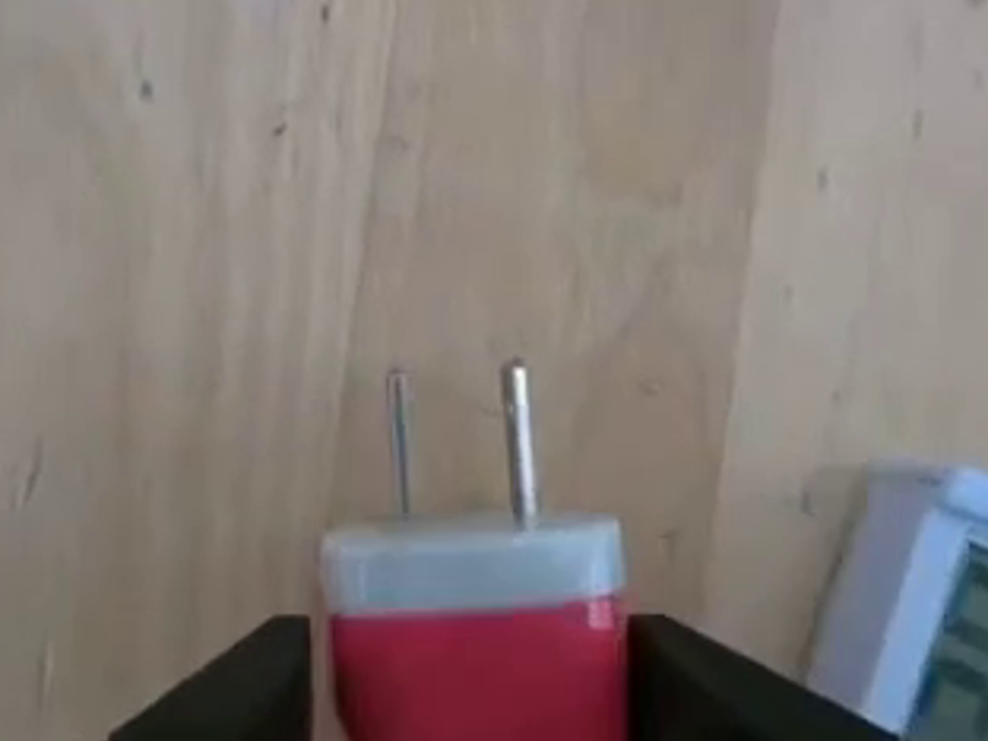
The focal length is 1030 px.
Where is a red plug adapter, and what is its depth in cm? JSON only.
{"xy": [479, 707], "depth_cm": 9.6}
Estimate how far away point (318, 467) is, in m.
0.123
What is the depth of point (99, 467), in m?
0.120
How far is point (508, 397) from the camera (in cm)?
12.4
